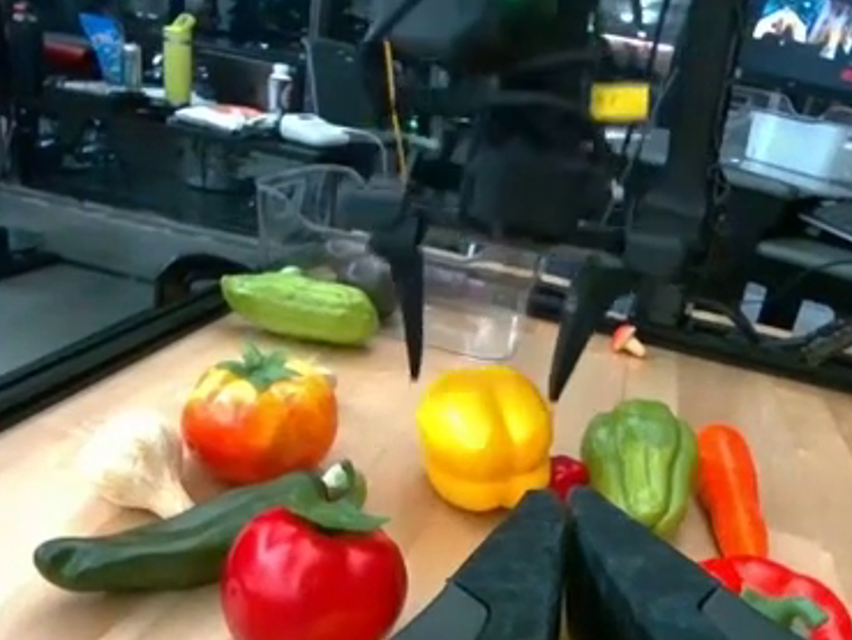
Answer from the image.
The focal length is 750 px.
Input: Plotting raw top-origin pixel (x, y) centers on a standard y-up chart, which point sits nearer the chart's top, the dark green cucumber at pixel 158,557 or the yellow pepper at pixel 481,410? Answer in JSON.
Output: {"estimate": "the dark green cucumber"}
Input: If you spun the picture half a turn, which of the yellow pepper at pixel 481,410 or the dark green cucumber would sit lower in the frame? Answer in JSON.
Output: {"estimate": "the yellow pepper"}
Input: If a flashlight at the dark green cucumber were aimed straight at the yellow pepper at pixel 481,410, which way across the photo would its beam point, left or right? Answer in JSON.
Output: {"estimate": "right"}
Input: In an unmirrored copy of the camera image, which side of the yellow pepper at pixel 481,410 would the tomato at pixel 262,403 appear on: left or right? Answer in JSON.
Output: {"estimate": "left"}
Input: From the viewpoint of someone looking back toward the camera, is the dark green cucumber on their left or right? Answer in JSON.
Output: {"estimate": "right"}
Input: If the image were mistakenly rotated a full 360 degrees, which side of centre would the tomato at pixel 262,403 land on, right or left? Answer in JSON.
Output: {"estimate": "left"}
